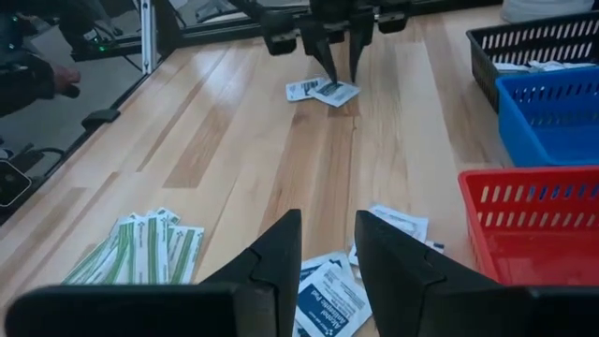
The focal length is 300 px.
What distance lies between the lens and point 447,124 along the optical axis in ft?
1.053

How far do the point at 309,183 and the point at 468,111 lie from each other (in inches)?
7.58

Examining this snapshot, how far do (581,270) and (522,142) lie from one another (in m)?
0.093

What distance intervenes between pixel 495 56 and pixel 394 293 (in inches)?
15.25

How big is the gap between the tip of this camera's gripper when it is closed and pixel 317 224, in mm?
159

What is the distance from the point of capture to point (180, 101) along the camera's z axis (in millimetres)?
483

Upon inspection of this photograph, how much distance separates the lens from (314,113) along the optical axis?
38.4cm

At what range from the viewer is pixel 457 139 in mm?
303

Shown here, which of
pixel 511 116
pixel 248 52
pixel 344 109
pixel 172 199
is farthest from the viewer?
pixel 248 52

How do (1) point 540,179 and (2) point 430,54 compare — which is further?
(2) point 430,54

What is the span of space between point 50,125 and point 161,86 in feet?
0.577

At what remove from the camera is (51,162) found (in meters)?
0.412

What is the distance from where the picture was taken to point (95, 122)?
1.586 ft

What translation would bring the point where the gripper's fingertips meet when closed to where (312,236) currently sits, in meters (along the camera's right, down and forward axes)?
(0.000, 0.039, 0.148)

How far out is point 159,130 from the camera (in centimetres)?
43.2

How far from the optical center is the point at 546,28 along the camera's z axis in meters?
0.335

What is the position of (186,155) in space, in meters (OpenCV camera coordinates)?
(-0.140, -0.016, 0.374)

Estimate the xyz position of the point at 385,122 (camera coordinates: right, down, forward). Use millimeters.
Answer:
(97, -53, 344)

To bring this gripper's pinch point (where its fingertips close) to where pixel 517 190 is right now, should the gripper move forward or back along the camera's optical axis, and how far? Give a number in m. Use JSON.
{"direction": "forward", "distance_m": 0.090}

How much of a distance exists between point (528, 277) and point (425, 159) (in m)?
0.128

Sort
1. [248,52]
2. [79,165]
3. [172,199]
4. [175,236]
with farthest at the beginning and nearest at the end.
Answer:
1. [248,52]
2. [79,165]
3. [172,199]
4. [175,236]

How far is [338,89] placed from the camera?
16.22 inches

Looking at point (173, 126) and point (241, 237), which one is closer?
point (241, 237)

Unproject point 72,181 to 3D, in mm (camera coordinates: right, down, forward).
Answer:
(-291, 16, 385)

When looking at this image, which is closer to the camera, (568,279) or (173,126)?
(568,279)

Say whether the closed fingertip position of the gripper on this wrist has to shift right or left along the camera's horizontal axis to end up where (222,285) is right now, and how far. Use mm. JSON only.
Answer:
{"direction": "left", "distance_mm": 20}

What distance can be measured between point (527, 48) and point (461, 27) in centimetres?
14.8
